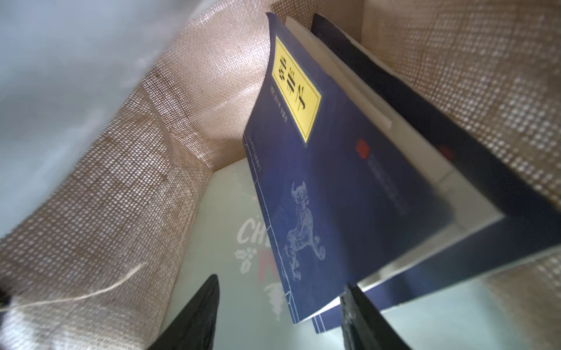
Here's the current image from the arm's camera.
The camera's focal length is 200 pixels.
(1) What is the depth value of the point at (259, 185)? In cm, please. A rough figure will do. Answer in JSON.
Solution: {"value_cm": 18}
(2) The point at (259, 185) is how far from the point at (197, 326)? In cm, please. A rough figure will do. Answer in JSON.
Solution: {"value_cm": 12}
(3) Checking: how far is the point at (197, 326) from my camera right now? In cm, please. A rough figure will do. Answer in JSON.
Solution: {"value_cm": 7}
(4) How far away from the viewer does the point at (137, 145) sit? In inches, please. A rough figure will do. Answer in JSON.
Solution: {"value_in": 6}
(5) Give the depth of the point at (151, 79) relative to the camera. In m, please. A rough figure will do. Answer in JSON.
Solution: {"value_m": 0.18}
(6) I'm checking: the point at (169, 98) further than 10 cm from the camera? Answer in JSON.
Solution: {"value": true}
